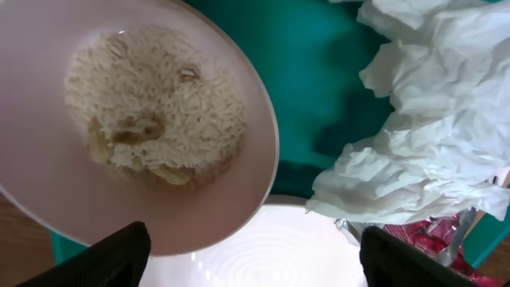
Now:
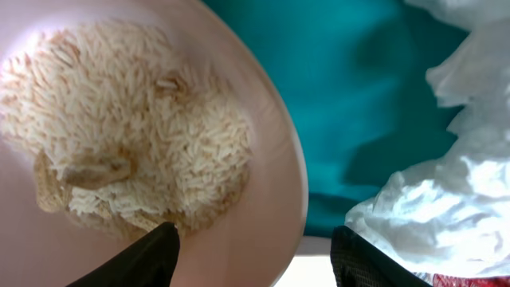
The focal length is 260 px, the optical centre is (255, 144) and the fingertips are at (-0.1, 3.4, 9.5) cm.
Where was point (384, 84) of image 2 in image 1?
[341, 80]
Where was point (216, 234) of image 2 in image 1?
[217, 189]
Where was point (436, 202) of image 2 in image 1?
[373, 163]
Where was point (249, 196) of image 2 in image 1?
[242, 160]
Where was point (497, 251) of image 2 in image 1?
[418, 202]
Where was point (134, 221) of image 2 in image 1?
[158, 172]
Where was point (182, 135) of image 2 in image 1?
[197, 110]
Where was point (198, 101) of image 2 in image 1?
[209, 86]
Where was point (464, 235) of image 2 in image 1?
[391, 188]
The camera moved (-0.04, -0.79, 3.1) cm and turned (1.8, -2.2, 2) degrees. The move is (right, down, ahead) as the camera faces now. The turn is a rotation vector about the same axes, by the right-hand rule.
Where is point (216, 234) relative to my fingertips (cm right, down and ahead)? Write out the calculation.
Same point in image 1: (217, 189)
Lens distortion: small
Corrected for the turn = (217, 189) rotated by (-1.8, 2.2, -2) degrees = (229, 198)
Disparity in y = 198 - 234 = -36 px
Pixels from centre = 198 - 144 = 54 px
Depth = (focal length * move down - pixels from centre * move ahead) / disparity = (260 * (-0.79) - 54 * 3.1) / (-36) = (-205.4 - 167.4) / (-36) = -372.8 / (-36) = 10.4 cm
Right of the camera = (x - centre x) * depth / focal length = (216 - 255) * 10.4 / 260 = -1.6 cm
Down from the camera = (y - centre y) * depth / focal length = (234 - 144) * 10.4 / 260 = 3.6 cm
From the fingertips = (right, down, depth) - fingertips = (-1.6, 3.6, 10.4) - (-0.1, 3.4, 9.5) = (-1.5, 0.2, 0.9) cm
Would the fingertips close on that exact spot? maybe
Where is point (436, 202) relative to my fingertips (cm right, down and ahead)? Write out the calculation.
Same point in image 1: (373, 163)
Lens distortion: small
Corrected for the turn = (373, 163) rotated by (-1.8, 2.2, -2) degrees = (386, 167)
Disparity in x = 386 - 436 = -50 px
Pixels from centre = 386 - 255 = 131 px
Depth = (focal length * move right - pixels from centre * move ahead) / disparity = (260 * (-0.04) - 131 * 3.1) / (-50) = (-10.4 - 406.1) / (-50) = -416.5 / (-50) = 8.3 cm
Right of the camera = (x - centre x) * depth / focal length = (436 - 255) * 8.3 / 260 = 5.8 cm
Down from the camera = (y - centre y) * depth / focal length = (202 - 144) * 8.3 / 260 = 1.9 cm
From the fingertips = (right, down, depth) - fingertips = (5.8, 1.9, 8.3) - (-0.1, 3.4, 9.5) = (5.9, -1.5, -1.2) cm
Would the fingertips close on that exact spot? no
